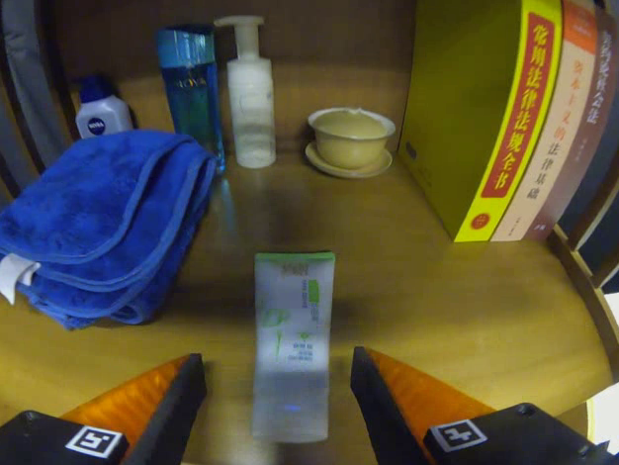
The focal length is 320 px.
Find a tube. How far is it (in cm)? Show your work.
Position in the image: (292, 339)
Endpoints: (256, 346), (330, 348)
Apparent size = sqrt((330 - 256)^2 + (348 - 346)^2) = 74 px
Real size: about 4.4 cm
Depth = focal length * real size / apparent size = 320 * 4.4 / 74 = 19.0 cm
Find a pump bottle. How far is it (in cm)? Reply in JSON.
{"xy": [250, 96], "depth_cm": 28.5}
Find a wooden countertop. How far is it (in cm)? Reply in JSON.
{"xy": [427, 301], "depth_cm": 20.4}
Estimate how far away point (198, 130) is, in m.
0.301
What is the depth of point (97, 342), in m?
0.181
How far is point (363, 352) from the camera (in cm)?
14.5
